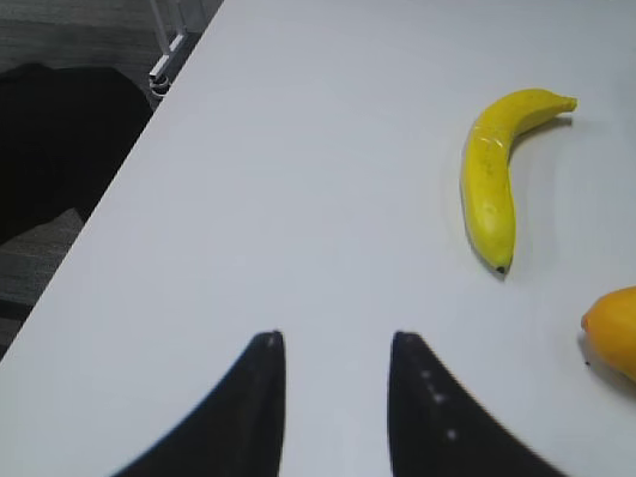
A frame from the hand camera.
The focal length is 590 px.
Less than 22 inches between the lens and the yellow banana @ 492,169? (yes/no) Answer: yes
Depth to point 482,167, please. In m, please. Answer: 0.378 metres
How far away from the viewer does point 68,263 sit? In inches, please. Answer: 16.0 inches
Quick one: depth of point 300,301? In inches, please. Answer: 14.5 inches
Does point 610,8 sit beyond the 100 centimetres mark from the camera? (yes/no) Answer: no
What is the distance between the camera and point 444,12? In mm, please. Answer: 538 millimetres
